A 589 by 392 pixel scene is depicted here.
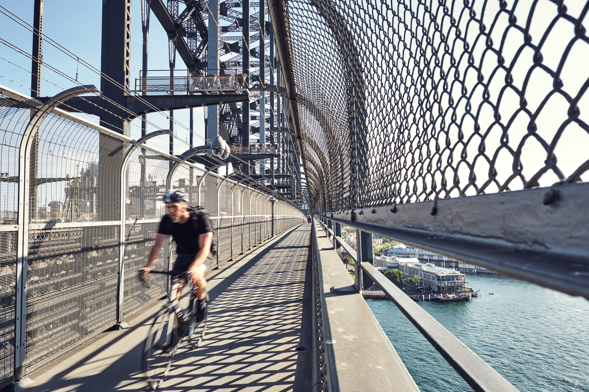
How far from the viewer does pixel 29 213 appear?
327 cm

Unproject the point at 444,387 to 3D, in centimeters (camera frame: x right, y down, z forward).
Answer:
(669, 855, 1368)

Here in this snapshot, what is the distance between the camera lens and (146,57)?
2116 centimetres

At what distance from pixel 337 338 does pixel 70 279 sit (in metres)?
3.55

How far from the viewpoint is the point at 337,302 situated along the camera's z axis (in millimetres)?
2793

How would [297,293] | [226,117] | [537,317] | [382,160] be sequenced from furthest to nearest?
[226,117]
[537,317]
[297,293]
[382,160]

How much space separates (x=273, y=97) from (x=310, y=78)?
25605mm

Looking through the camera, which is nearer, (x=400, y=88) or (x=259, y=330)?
(x=400, y=88)

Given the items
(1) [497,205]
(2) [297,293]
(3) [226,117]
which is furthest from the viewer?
(3) [226,117]

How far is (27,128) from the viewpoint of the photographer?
3.23 m

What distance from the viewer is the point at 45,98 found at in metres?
9.38

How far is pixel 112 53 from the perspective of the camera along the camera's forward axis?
30.0 ft

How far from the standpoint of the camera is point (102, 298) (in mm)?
4383

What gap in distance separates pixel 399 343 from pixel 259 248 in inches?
369

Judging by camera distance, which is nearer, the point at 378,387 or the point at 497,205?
the point at 497,205

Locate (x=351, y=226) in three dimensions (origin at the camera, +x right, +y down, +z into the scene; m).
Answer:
(0.48, 0.26, 2.57)

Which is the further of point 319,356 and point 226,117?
point 226,117

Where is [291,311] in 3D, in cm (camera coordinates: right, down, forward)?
(-6, 209, 553)

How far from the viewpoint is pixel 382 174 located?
2295 millimetres

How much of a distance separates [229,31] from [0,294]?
33.2m

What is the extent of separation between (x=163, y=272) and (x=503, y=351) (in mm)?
23764

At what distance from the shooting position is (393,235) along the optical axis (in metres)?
1.31

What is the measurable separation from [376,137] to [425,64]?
3.97 ft
